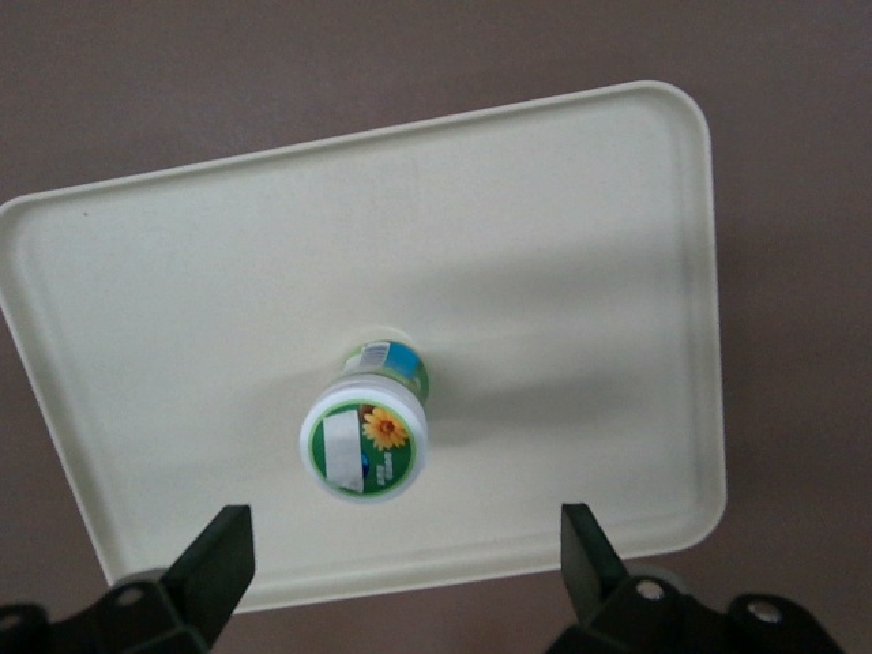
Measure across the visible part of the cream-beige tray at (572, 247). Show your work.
Physical span: about 38.7 cm
Edges: (42, 409), (717, 308)
Span in the image = sqrt((717 - 42)^2 + (409 - 308)^2) = 683 px
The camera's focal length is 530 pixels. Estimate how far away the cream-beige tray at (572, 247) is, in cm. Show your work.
Depth = focal length * physical span / span in the image = 530 * 38.7 / 683 = 30.0 cm
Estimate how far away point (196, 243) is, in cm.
28.4
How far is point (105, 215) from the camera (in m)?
0.281
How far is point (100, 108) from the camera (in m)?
0.269
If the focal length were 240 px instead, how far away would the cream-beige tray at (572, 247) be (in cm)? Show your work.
Depth = focal length * physical span / span in the image = 240 * 38.7 / 683 = 13.6 cm
